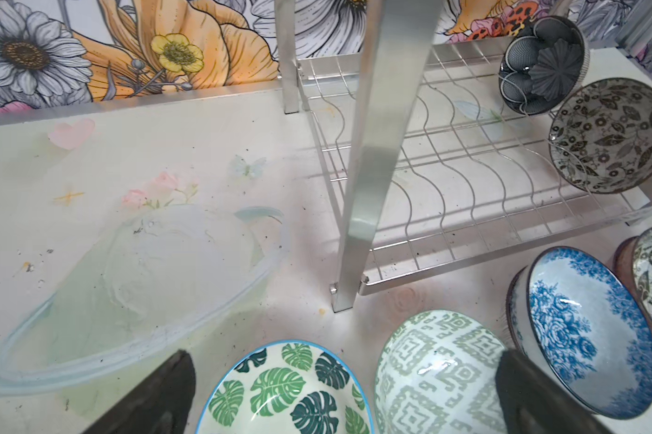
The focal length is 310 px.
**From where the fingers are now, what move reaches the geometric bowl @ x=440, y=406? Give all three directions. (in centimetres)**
right by 8.2, down by 18.7 and forward by 10.1

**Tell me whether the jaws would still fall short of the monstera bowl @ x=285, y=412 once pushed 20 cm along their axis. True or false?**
False

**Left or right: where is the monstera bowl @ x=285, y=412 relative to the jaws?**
left

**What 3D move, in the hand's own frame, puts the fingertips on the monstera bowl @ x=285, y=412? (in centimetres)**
left by 4.9, down by 17.9 and forward by 9.4

